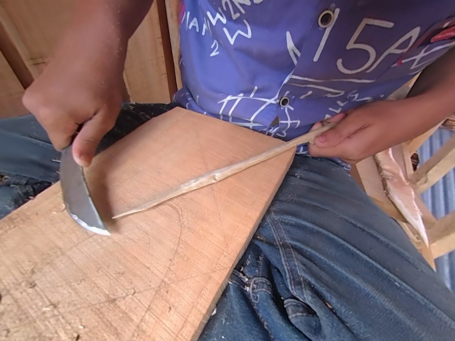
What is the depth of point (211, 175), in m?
0.208
